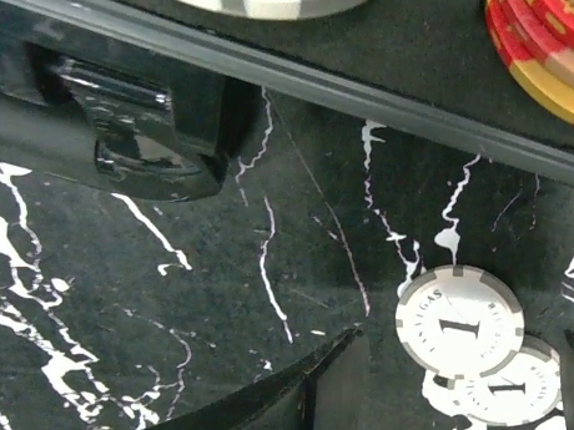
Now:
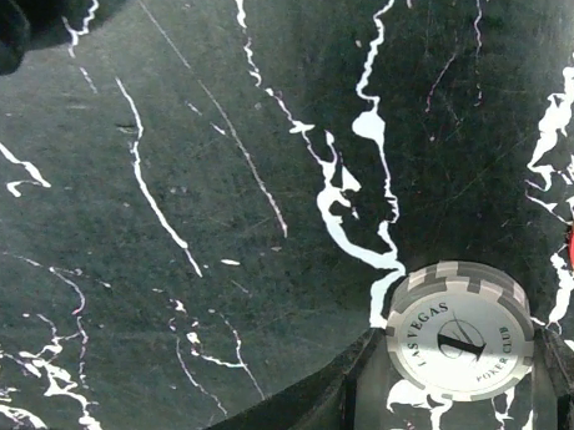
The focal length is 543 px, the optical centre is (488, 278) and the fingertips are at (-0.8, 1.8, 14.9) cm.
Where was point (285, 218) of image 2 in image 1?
[369, 301]
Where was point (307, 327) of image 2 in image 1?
[369, 387]
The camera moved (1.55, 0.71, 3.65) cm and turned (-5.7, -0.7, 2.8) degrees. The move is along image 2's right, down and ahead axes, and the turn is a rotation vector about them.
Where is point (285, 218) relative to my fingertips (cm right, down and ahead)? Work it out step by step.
Match in image 1: (369, 301)
Lens distortion: small
Corrected for the turn = (369, 301) rotated by (5.7, 0.7, -2.8) degrees = (376, 253)
Shift in x = 376 − 285 = 91 px
Pixels from centre = 376 − 488 = -112 px
Depth = (focal length × move right − pixels from centre × move ahead) / shift = (543 × 1.55 − (-112) × 3.65) / 91 = (841.65 − (-408.8)) / 91 = 1250.45 / 91 = 13.7 cm
Right of the camera = (x − centre x) × depth / focal length = (285 − 488) × 13.7 / 543 = -5.1 cm
Down from the camera = (y − centre y) × depth / focal length = (218 − 278) × 13.7 / 543 = -1.5 cm
From the fingertips = (right, down, depth) − fingertips = (-5.1, -1.5, 13.7) − (-0.8, 1.8, 14.9) = (-4.3, -3.3, -1.2) cm
If I closed now, would that point be between the fingertips? no
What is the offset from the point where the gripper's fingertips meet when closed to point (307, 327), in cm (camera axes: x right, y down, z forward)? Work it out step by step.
Match in image 1: (369, 387)
Lens distortion: small
Corrected for the turn = (369, 387) rotated by (5.7, 0.7, -2.8) degrees = (382, 337)
Shift in x = 382 − 307 = 75 px
Pixels from centre = 382 − 488 = -106 px
Depth = (focal length × move right − pixels from centre × move ahead) / shift = (543 × 1.55 − (-106) × 3.65) / 75 = (841.65 − (-386.9)) / 75 = 1228.55 / 75 = 16.4 cm
Right of the camera = (x − centre x) × depth / focal length = (307 − 488) × 16.4 / 543 = -5.5 cm
Down from the camera = (y − centre y) × depth / focal length = (327 − 278) × 16.4 / 543 = 1.5 cm
From the fingertips = (right, down, depth) − fingertips = (-5.5, 1.5, 16.4) − (-0.8, 1.8, 14.9) = (-4.7, -0.3, 1.5) cm
If I closed now, would that point be between the fingertips? maybe
